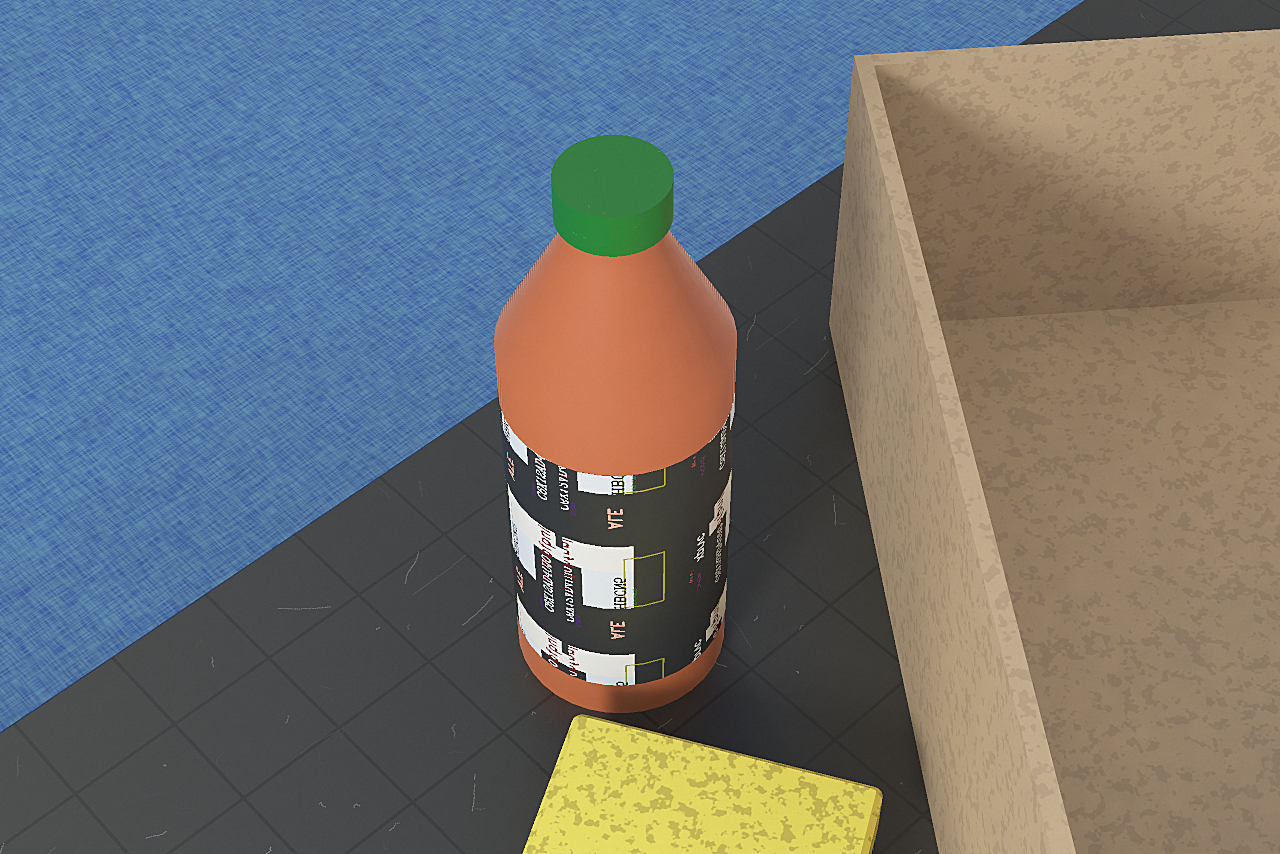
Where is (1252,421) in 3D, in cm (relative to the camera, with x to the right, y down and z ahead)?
(20.6, -0.2, 69.6)

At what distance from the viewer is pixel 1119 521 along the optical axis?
668 millimetres

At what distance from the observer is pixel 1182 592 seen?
25.56 inches

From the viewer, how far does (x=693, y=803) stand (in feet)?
1.88

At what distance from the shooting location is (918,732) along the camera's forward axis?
0.61m

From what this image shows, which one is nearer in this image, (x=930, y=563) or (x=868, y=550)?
(x=930, y=563)

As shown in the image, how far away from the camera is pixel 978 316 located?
2.385 feet

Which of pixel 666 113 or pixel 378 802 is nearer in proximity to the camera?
pixel 378 802

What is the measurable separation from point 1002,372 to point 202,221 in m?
1.14

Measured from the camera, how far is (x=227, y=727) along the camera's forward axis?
62.2 centimetres

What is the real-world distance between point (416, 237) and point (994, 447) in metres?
1.08

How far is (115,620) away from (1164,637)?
38.61 inches

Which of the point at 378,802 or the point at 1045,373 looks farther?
the point at 1045,373

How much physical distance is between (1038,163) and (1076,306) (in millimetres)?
73

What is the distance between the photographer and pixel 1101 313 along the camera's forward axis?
2.392ft

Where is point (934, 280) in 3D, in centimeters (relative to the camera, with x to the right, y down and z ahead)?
(10.1, -5.0, 71.1)

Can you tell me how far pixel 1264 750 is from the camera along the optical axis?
2.005 ft
